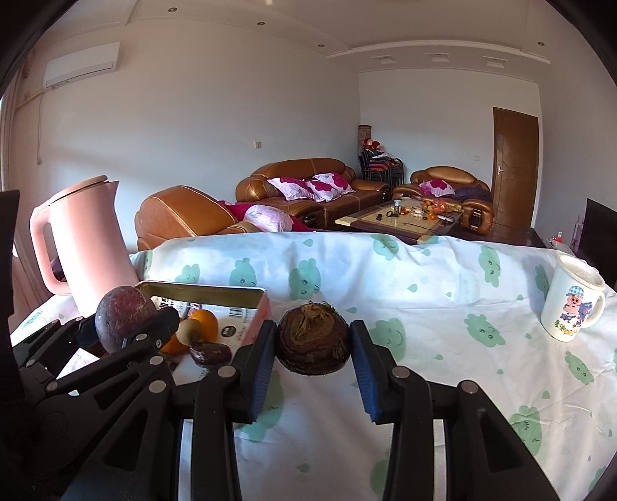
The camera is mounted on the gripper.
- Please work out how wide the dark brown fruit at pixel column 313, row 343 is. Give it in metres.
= 0.035
